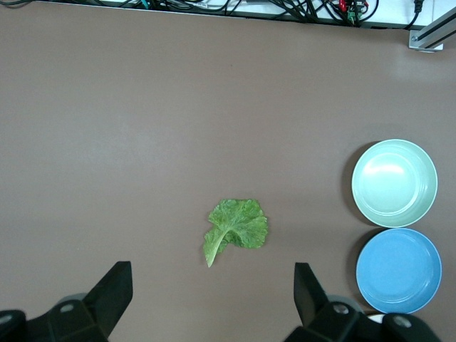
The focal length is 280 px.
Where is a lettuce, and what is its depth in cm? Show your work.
Position in the image: (238, 220)
Edge pixels: (204, 237), (263, 215)
Size in the image = sqrt((263 - 204)^2 + (237 - 215)^2) = 63 px
True size ≈ 14.0 cm
Distance from the camera = focal length * true size / size in the image = 280 * 14.0 / 63 = 62.2 cm
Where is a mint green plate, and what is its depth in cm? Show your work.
Position in the image: (395, 174)
Edge pixels: (364, 214), (426, 152)
Size in the image = sqrt((426 - 364)^2 + (214 - 152)^2) = 88 px
True size ≈ 19.7 cm
Distance from the camera = focal length * true size / size in the image = 280 * 19.7 / 88 = 62.7 cm
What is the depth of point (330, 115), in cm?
63.2
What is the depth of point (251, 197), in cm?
62.4
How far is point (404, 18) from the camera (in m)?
0.651
